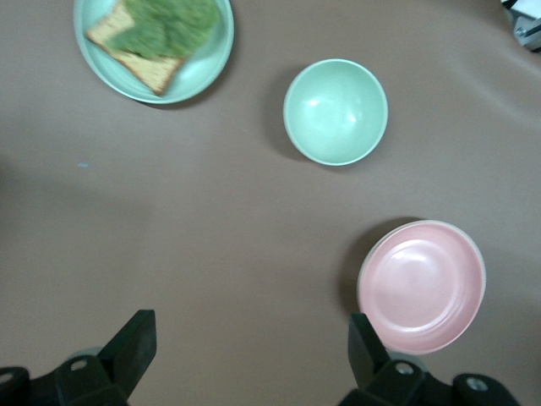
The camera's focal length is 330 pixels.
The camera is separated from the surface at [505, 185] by 50.5cm.
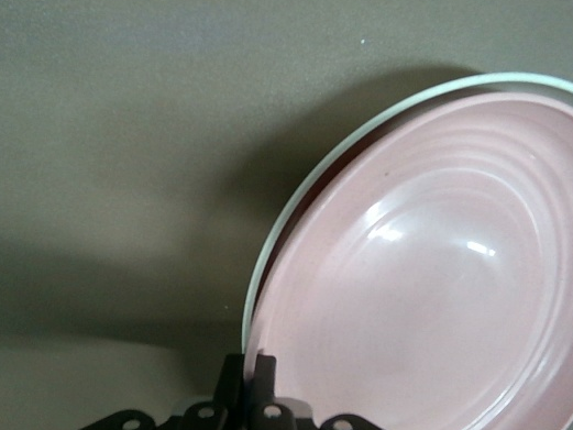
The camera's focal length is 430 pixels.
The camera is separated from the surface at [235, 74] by 15.3cm.
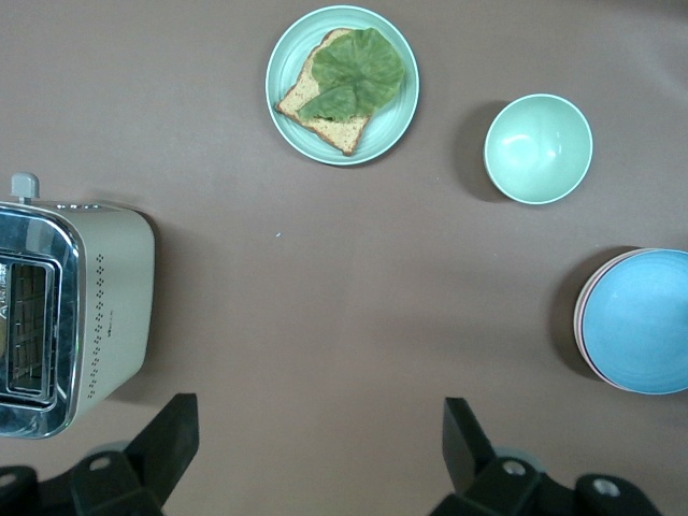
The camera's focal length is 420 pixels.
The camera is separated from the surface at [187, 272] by 59.6cm.
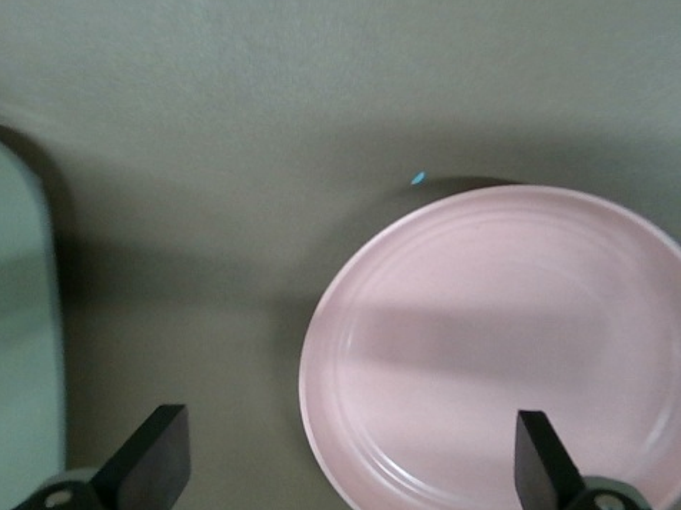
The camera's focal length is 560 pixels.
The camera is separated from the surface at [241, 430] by 30.3cm.
